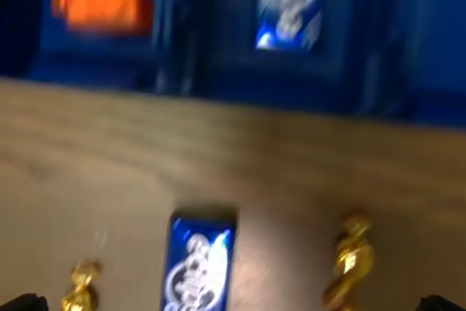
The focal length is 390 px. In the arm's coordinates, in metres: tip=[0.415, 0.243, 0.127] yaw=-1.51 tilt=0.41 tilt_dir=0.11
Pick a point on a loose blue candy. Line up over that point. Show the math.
Loose blue candy: at (195, 279)
Where the gripper would land: (245, 206)
Gap right in the picture: about -0.027 m
Gap up in the picture: about -0.038 m
Picture right, in the arm's axes = (cos(yaw), sin(yaw)) = (cos(-1.51), sin(-1.51)) = (0.061, -0.998)
Picture up, in the arm's axes = (-sin(yaw), cos(yaw)) = (0.998, 0.061)
Move = gap right * picture right + gap up * picture up = -0.027 * (0.061, -0.998) + (-0.038) * (0.998, 0.061) = (-0.040, 0.025) m
Target = tip + move = (0.415, 0.243) + (-0.040, 0.025) = (0.375, 0.268) m
Length of the move = sqrt((-0.040)^2 + 0.025^2) = 0.047 m
Lined up before the move (within 0.02 m)? 0.047 >= 0.02, so no
